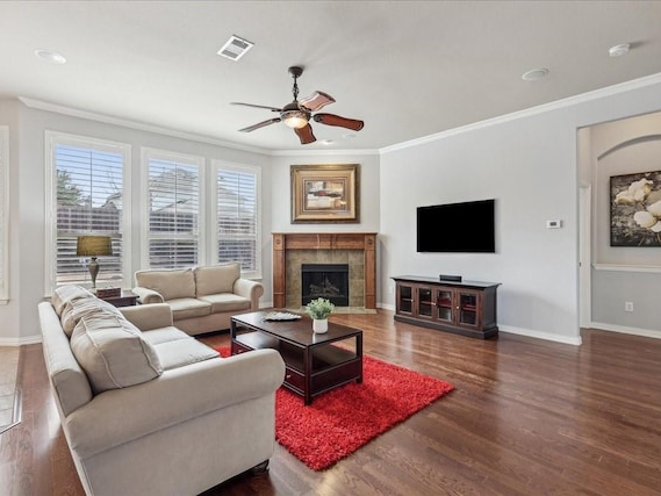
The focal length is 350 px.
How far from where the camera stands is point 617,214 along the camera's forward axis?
15.5 ft

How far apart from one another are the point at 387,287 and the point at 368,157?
2.41 metres

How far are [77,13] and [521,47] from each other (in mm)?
3504

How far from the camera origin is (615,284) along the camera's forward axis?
15.5 ft

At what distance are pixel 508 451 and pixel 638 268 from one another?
13.1 ft

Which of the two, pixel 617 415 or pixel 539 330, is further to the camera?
pixel 539 330

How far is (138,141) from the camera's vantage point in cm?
511

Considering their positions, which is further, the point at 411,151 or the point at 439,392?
the point at 411,151

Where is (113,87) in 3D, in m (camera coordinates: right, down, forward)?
(-2.37, -1.75, 3.88)

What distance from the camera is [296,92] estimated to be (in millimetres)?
3360

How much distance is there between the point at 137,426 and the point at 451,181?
5.04 meters

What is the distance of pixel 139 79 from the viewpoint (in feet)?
12.1

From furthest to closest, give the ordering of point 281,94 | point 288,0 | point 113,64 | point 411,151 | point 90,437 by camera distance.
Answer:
point 411,151 → point 281,94 → point 113,64 → point 288,0 → point 90,437

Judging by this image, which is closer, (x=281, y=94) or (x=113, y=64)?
(x=113, y=64)

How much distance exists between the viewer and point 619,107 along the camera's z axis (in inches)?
148

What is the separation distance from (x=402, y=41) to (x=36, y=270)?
4859 mm

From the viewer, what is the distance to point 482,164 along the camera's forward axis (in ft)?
16.3

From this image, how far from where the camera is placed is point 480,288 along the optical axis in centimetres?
441

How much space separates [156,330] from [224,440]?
1894mm

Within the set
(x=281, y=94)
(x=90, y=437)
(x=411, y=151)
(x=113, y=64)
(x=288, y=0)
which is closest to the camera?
(x=90, y=437)

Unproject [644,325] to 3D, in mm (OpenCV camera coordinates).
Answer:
(4059, 1007, 4463)

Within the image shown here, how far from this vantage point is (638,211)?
4542mm

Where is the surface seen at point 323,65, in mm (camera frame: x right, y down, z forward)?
(-64, -1724, 3320)
